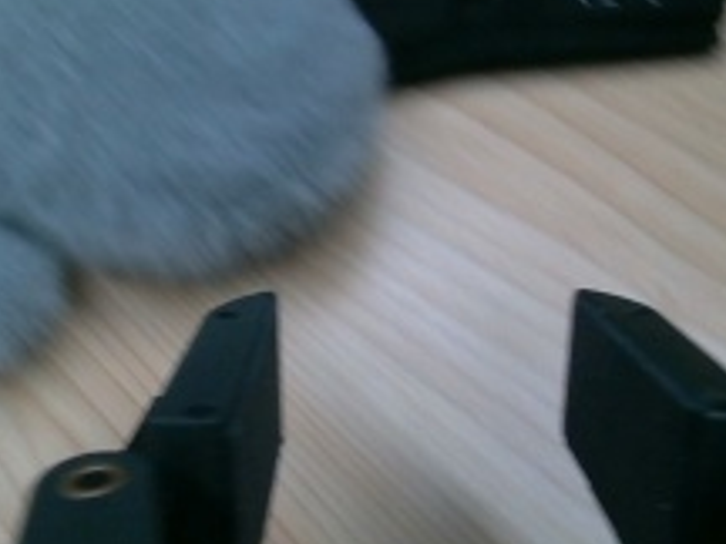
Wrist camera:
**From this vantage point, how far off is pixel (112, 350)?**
Roughly 14.8 centimeters.

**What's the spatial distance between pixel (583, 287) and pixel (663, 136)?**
Roughly 4.9 centimeters.

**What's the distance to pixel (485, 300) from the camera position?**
Roughly 15.3 centimeters.

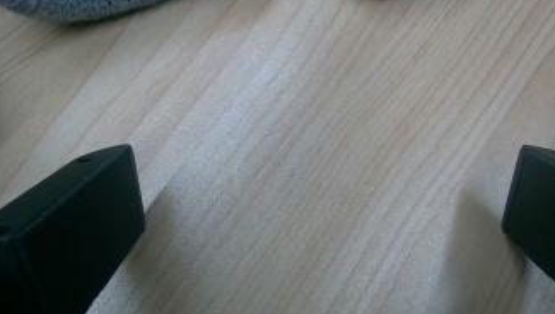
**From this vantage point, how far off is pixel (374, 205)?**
Roughly 9.7 centimeters.

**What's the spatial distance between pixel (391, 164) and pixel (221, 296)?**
Roughly 5.7 centimeters.

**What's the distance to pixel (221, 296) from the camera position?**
Roughly 8.9 centimeters.

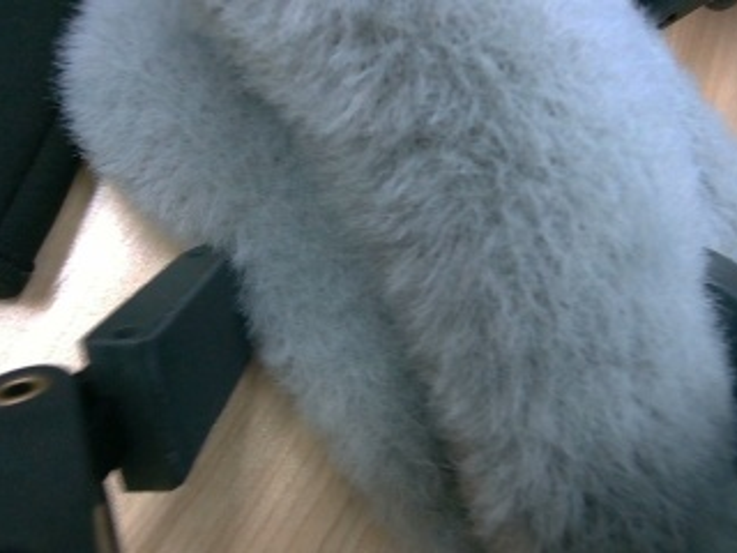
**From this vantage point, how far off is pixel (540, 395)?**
Roughly 6.7 centimeters.

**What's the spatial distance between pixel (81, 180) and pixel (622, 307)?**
Roughly 10.6 centimeters.

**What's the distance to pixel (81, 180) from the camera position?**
Roughly 10.9 centimeters.

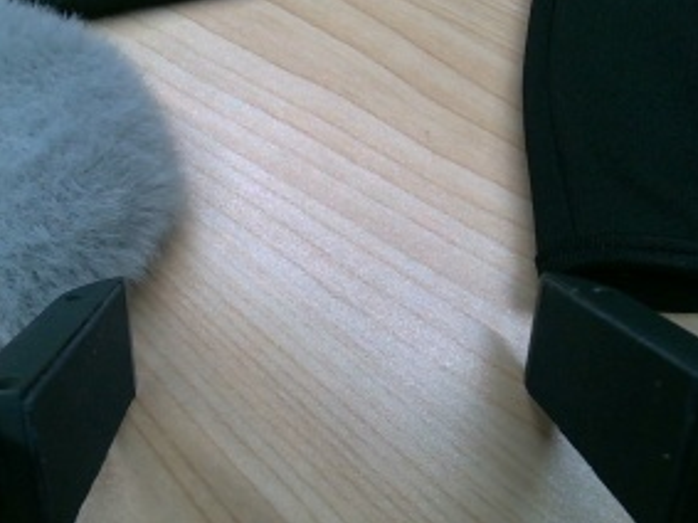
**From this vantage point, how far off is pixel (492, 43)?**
Roughly 15.3 centimeters.

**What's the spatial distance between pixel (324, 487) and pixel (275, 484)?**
Roughly 0.9 centimeters.

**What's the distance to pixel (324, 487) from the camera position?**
Roughly 9.6 centimeters.

